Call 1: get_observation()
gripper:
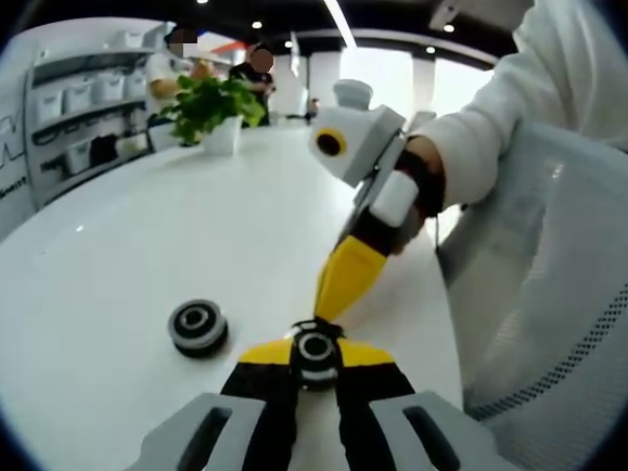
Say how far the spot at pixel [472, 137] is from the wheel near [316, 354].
around 22.1 centimetres

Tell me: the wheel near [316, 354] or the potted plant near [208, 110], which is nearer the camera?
the wheel

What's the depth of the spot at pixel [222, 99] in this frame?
around 57.8 centimetres

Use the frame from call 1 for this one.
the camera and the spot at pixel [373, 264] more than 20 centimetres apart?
no

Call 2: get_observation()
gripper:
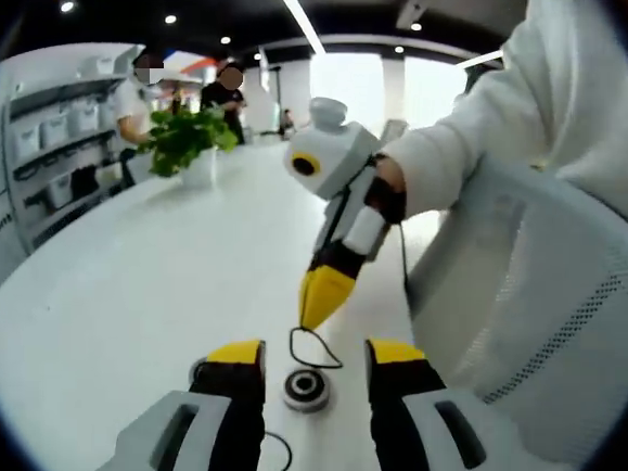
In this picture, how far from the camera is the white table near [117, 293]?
around 25.8 centimetres

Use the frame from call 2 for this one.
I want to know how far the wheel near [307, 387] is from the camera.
around 15.1 centimetres

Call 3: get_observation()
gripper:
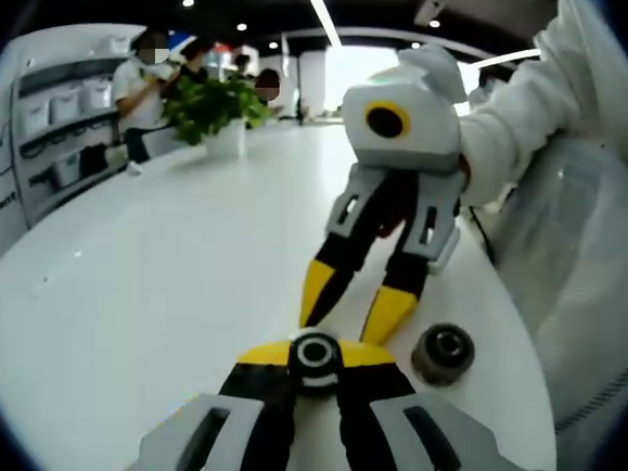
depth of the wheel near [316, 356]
around 11.6 centimetres

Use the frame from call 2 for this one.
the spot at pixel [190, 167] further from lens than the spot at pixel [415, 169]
yes

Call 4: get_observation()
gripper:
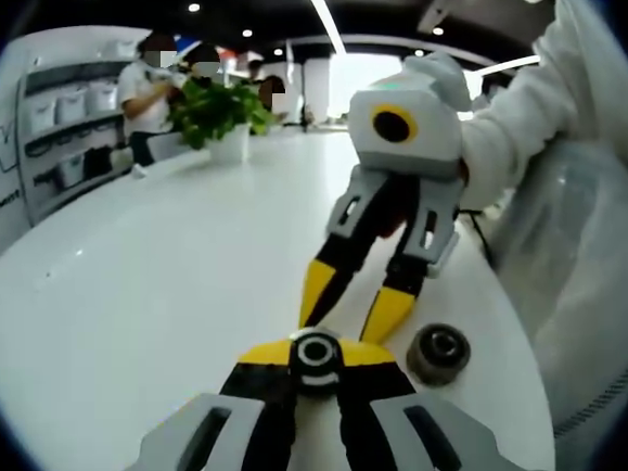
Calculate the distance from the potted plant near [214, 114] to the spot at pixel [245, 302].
around 61.9 centimetres

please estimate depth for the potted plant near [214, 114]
around 57.0 centimetres

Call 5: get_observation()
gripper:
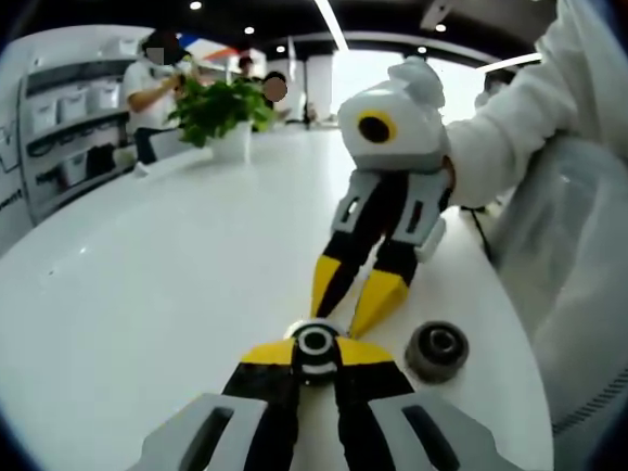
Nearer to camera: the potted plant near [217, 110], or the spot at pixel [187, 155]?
the potted plant near [217, 110]

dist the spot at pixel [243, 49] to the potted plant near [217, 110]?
around 422.3 centimetres

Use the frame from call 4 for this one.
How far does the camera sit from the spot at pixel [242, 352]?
around 13.4 centimetres

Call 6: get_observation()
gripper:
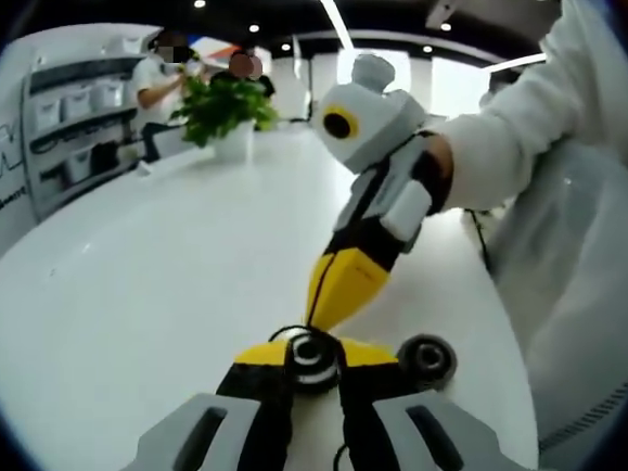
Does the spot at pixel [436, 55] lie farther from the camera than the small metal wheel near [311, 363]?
yes

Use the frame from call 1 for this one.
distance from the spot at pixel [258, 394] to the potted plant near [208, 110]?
around 74.9 centimetres

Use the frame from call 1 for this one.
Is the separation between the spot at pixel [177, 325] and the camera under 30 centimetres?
yes

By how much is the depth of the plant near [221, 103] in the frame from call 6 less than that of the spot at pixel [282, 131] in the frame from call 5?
113.9 centimetres

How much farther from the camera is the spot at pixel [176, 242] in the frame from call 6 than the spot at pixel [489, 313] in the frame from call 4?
11.5 centimetres

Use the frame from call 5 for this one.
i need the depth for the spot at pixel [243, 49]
around 316.6 centimetres

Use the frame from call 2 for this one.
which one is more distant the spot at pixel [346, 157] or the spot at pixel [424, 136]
the spot at pixel [424, 136]

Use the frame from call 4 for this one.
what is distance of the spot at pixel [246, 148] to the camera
around 73.4 centimetres

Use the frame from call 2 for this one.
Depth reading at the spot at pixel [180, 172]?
around 70.4 centimetres

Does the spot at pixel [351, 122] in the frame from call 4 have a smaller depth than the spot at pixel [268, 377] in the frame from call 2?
yes

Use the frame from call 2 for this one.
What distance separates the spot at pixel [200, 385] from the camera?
around 6.3 centimetres

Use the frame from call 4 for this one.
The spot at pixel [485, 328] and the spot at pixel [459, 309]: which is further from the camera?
the spot at pixel [459, 309]

